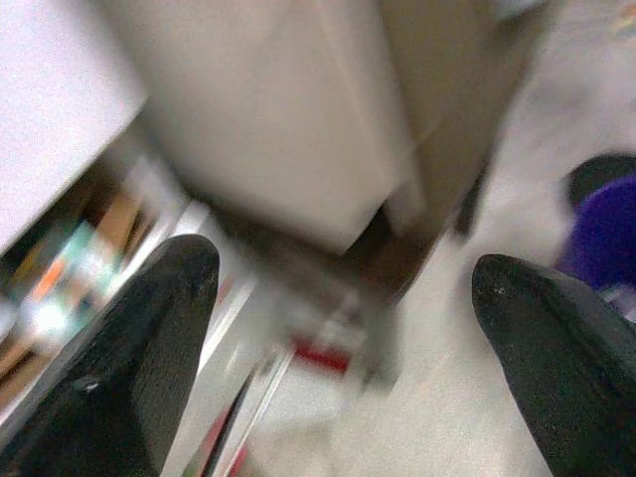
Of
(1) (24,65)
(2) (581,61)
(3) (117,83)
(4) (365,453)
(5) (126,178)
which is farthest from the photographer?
(2) (581,61)

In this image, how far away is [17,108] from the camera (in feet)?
0.653

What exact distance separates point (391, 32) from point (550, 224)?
81.5cm

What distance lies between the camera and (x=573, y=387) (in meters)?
0.066

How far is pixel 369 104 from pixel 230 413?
53.3cm

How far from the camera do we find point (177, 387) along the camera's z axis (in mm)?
78

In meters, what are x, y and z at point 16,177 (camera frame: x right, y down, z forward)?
(-0.158, -0.032, 0.209)

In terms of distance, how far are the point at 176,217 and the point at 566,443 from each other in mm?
345

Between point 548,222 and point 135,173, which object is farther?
point 548,222

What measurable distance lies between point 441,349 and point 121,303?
29.61 inches

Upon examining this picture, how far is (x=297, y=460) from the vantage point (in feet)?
2.328

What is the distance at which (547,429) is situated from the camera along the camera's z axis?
0.242 ft

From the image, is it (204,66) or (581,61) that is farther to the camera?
(581,61)

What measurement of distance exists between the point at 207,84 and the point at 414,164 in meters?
0.125

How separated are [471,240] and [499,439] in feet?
1.232

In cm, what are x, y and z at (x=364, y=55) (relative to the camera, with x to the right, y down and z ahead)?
(1.7, -7.3, 16.0)

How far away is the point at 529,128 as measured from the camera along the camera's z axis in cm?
92.5

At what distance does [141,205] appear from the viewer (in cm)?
33.0

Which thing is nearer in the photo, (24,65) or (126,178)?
(24,65)

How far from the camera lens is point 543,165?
88.1 cm

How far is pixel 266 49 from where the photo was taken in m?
0.181

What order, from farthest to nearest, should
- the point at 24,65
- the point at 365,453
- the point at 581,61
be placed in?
the point at 581,61, the point at 365,453, the point at 24,65

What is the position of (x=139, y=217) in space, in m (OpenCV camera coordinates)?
(-0.148, -0.018, 0.331)
